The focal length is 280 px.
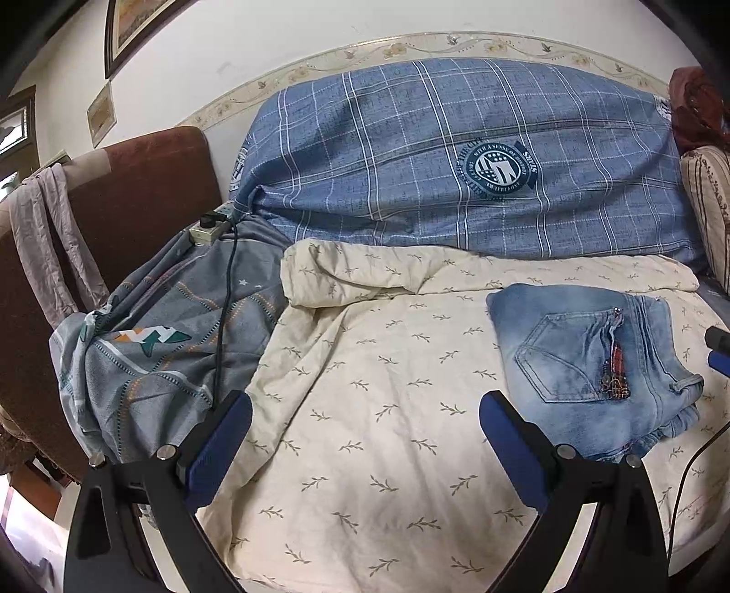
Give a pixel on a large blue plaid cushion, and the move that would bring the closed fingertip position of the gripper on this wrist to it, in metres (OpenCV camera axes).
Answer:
(456, 160), offset (0.175, -0.325, 0.321)

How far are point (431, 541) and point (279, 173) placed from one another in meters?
0.63

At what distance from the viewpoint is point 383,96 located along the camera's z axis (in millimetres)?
436

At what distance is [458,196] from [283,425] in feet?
1.44

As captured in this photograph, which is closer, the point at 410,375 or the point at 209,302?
the point at 410,375

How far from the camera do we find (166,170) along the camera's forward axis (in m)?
0.62

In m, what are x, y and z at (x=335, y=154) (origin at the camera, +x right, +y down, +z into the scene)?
(-0.058, -0.325, 0.505)

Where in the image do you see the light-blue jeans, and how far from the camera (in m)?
[589,361], 0.192 m

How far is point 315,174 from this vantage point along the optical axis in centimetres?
52.3

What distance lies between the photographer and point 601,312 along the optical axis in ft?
0.73

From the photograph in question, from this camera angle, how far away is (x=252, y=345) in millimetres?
353

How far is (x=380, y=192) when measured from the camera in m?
0.46

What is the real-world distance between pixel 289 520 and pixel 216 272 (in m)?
0.38

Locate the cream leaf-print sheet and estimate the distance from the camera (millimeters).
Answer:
[365, 411], 281 millimeters

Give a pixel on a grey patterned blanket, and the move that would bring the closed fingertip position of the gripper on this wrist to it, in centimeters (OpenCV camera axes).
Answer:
(160,347), offset (-24.5, 0.5, 14.1)

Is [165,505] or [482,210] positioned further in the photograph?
[482,210]

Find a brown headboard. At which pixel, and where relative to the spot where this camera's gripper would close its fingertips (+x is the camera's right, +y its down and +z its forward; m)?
(137, 192), offset (-0.635, -0.377, 0.406)

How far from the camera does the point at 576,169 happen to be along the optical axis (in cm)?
37.5

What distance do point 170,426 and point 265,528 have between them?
0.14m

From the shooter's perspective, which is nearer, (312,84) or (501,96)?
(501,96)

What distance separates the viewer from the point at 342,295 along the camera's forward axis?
42.8cm

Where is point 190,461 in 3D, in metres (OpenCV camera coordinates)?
(-0.050, 0.043, 0.062)
